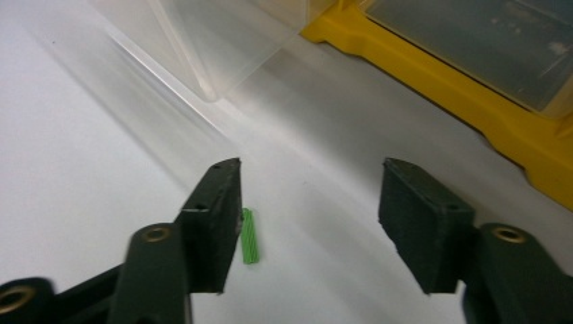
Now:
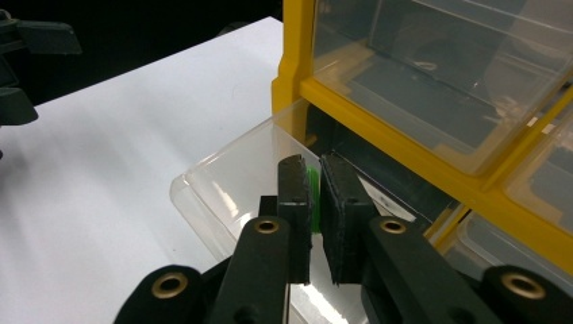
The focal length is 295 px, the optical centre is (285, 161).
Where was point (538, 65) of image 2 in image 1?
out of view
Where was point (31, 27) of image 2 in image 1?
out of view
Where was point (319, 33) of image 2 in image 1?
out of view
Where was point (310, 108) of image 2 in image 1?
out of view
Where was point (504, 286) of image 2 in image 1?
on the gripper
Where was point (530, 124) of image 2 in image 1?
out of view
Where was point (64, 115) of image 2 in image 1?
out of view
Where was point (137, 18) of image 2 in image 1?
out of view
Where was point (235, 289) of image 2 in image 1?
on the gripper
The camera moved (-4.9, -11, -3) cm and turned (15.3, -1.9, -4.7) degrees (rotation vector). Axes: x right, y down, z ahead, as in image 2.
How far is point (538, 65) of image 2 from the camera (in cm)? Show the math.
In image 1: out of view, so can't triangulate
Depth ≈ 10.0 cm
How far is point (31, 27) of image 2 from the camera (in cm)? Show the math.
In image 1: out of view, so can't triangulate
Depth ≈ 24.7 cm
